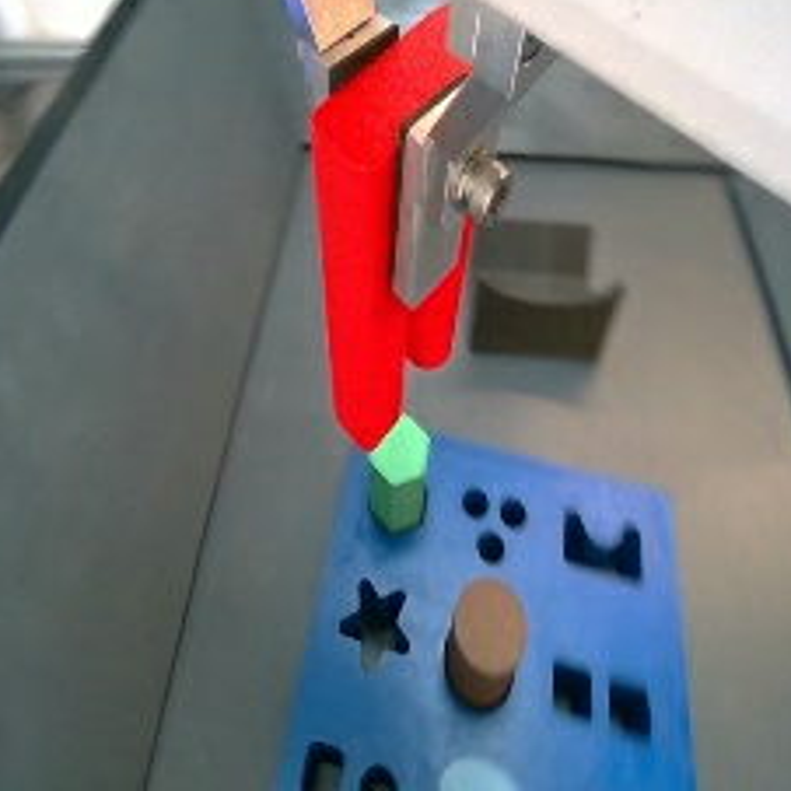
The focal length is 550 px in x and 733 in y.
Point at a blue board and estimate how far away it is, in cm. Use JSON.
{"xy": [600, 698], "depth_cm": 32.5}
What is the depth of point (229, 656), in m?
0.397
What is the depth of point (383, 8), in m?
0.651
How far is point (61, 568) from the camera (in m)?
0.355
